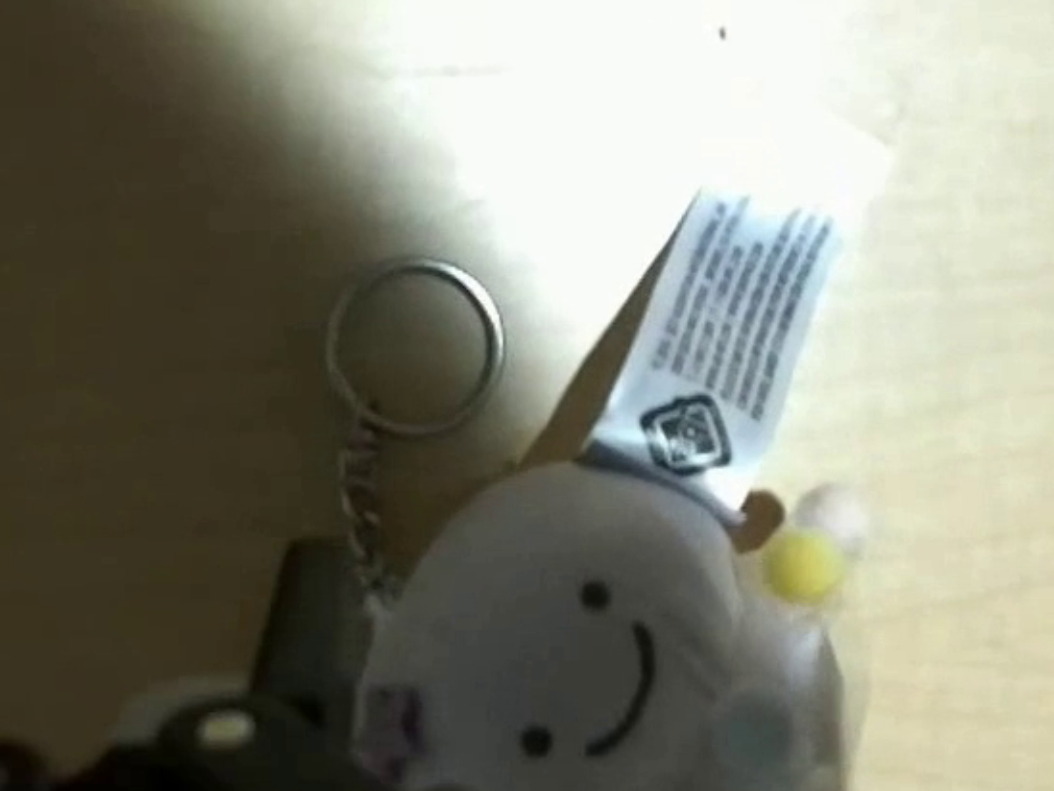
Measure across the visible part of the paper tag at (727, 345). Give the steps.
Physical size ≈ 2.5 cm
Edge pixels: (646, 311), (791, 372)
Apparent size = √((791 - 646)² + (372 - 311)²) = 157 px
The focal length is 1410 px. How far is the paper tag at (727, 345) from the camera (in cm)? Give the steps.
Distance from the camera = focal length × physical size / apparent size = 1410 × 2.5 / 157 = 22.5 cm
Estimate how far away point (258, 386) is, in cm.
22.0
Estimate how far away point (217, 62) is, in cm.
21.4
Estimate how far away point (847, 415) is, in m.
0.235
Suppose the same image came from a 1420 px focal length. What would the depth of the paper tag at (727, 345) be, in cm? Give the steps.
Distance from the camera = focal length × physical size / apparent size = 1420 × 2.5 / 157 = 22.6 cm
